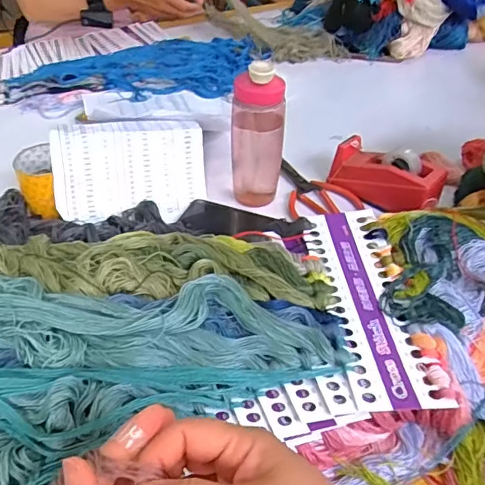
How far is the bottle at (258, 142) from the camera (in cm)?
65.6
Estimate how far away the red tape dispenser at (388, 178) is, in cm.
69.4
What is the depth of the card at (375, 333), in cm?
49.1
